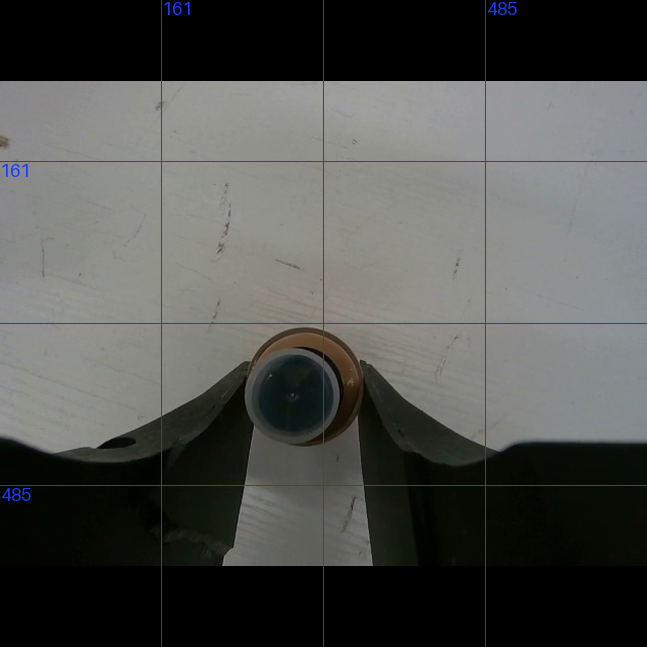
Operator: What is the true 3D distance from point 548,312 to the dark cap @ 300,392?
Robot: About 5.4 in, straight-line.
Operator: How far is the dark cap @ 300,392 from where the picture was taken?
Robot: Its depth is about 3.8 in.
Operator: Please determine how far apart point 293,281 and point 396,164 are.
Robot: Just about 2.9 in.
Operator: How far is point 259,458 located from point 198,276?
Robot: About 3.3 in.
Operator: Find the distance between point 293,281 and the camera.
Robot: Maybe 7.0 in.
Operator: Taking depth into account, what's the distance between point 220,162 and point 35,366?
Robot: About 4.8 in, straight-line.
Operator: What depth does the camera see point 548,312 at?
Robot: I'd estimate 7.0 in.
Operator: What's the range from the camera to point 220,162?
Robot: Close to 7.1 in.
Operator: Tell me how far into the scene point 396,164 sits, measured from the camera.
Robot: It's about 7.2 in away.
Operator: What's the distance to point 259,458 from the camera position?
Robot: It's roughly 6.7 in from the lens.
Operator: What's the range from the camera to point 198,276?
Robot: Looks like 6.9 in.
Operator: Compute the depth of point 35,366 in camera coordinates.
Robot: Roughly 6.7 in from the viewpoint.
